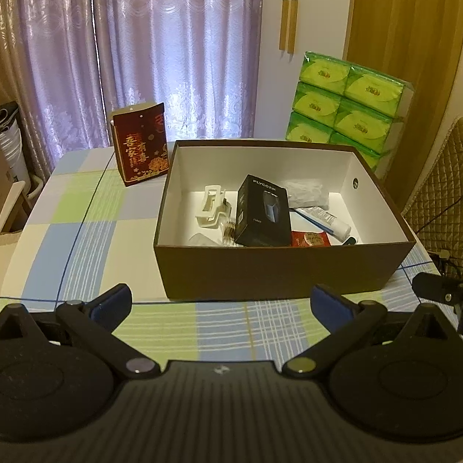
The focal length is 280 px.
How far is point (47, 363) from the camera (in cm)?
5.2
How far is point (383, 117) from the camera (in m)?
0.48
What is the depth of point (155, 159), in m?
0.55
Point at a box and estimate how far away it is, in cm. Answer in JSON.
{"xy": [193, 274], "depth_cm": 33.0}
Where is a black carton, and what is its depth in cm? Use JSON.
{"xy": [263, 224], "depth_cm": 40.9}
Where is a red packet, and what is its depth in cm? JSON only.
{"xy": [138, 125], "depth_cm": 47.3}
